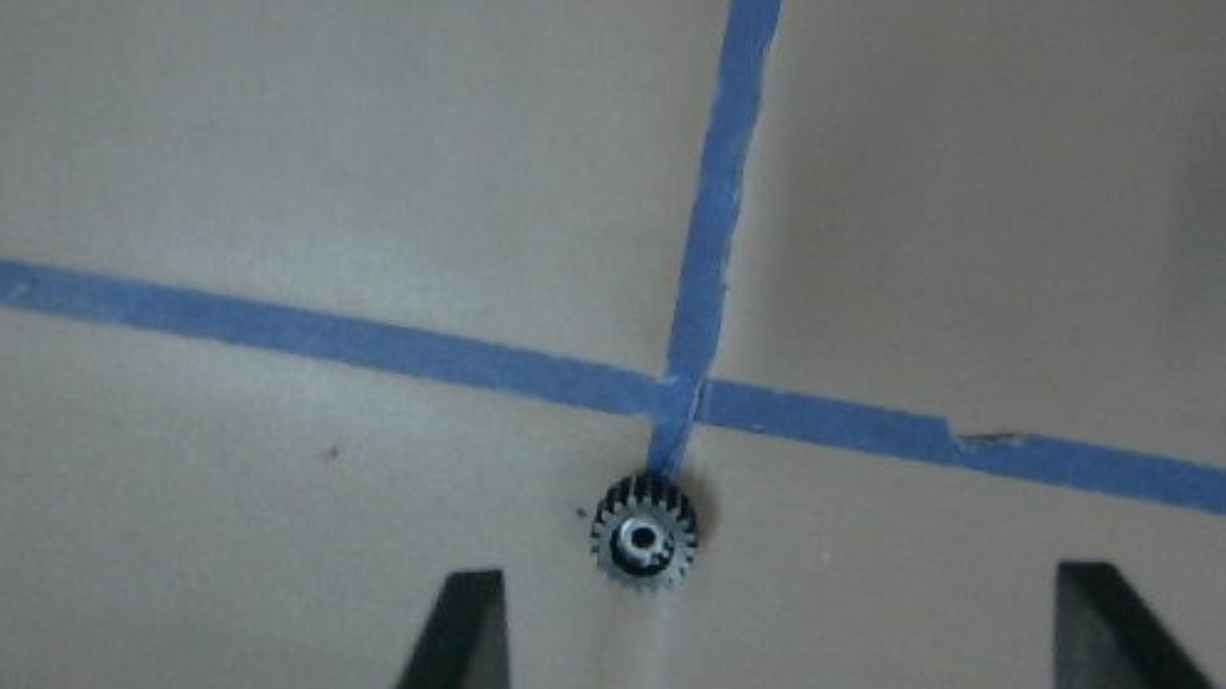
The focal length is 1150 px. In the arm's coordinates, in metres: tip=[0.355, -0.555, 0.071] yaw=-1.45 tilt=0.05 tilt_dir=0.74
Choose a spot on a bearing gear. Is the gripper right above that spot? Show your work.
Bearing gear: at (645, 524)
Going straight down, the gripper lands at: (760, 446)
Error right in the image: about -0.024 m
Error up in the image: about -0.014 m
Image right, in the arm's axes = (cos(yaw), sin(yaw)) = (cos(-1.45), sin(-1.45)) = (0.121, -0.993)
Image up, in the arm's axes = (-sin(yaw), cos(yaw)) = (0.993, 0.121)
Move = error right * image right + error up * image up = -0.024 * (0.121, -0.993) + (-0.014) * (0.993, 0.121) = (-0.017, 0.022) m
New position = tip + move = (0.355, -0.555) + (-0.017, 0.022) = (0.338, -0.533) m
Distance to move = sqrt((-0.017)^2 + 0.022^2) = 0.028 m
Lined up (within 0.02 m)? 0.028 >= 0.02, so no
